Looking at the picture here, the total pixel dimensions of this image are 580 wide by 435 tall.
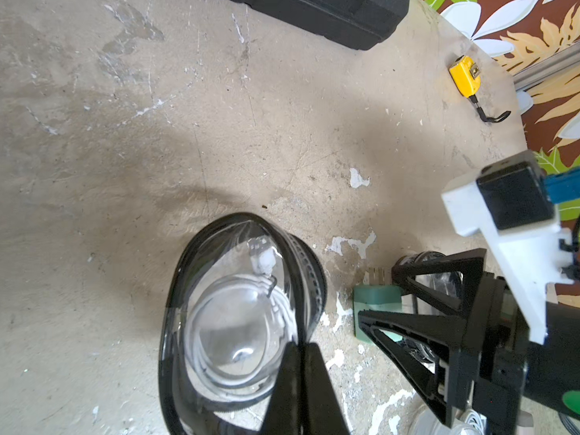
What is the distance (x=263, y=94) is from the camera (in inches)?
9.34

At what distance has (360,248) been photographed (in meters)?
0.269

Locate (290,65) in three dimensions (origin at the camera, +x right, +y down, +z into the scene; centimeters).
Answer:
(0.0, -14.0, 25.8)

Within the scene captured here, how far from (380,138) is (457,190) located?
0.589 ft

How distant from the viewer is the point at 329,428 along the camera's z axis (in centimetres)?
6.2

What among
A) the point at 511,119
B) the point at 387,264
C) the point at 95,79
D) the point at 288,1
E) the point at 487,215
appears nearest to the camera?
the point at 487,215

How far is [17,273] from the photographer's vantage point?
0.473 feet

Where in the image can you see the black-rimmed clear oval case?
(234, 303)

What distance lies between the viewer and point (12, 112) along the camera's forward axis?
15.2 cm

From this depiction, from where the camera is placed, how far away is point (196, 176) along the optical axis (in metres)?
0.197

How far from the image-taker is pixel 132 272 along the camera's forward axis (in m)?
0.169

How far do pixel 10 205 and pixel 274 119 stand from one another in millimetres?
180

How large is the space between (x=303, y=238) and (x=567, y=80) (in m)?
0.782

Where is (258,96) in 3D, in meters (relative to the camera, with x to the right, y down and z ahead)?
(-0.028, -0.101, 0.234)

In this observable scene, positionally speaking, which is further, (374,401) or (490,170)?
(374,401)

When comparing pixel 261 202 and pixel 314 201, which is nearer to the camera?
pixel 261 202

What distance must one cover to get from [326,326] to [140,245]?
15.8 centimetres

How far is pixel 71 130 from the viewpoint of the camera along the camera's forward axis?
164 millimetres
